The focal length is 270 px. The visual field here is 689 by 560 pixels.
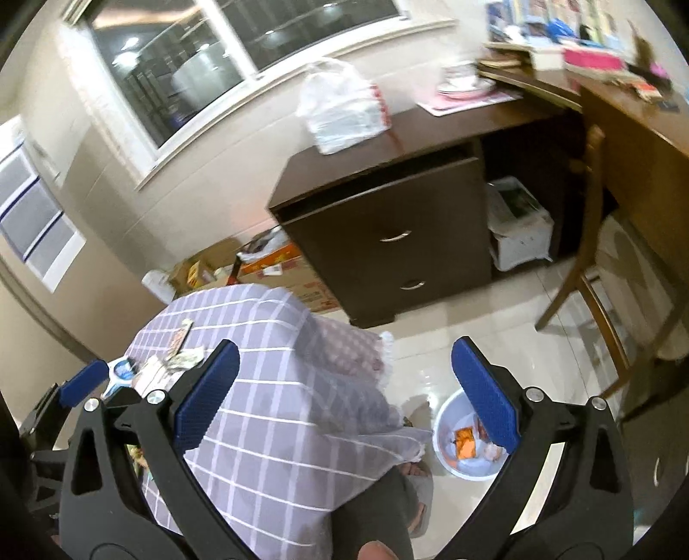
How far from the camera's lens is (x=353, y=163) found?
0.666 m

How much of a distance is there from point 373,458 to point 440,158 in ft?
2.083

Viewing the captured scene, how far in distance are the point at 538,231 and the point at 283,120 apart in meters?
1.038

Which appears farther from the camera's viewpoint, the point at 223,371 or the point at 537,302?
the point at 537,302

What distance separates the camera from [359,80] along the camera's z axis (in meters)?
0.644

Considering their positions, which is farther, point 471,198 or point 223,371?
point 471,198

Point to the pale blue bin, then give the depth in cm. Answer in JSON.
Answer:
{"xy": [462, 435], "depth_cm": 62.2}

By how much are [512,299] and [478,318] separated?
162 mm

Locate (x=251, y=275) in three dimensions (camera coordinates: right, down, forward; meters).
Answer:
(-0.407, 0.041, 1.102)

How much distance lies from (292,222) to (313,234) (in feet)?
0.237

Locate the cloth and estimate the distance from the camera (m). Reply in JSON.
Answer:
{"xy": [276, 430], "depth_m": 0.201}

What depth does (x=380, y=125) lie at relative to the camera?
736 mm

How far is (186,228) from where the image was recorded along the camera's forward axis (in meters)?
1.267

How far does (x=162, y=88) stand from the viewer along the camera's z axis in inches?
33.55

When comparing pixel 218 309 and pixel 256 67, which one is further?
pixel 256 67

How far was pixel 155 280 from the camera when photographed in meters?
1.315

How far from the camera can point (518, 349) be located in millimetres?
746

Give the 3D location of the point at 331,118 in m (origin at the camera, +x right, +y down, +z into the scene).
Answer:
(-0.044, -0.442, 0.709)

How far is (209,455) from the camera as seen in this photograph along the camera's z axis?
200 mm
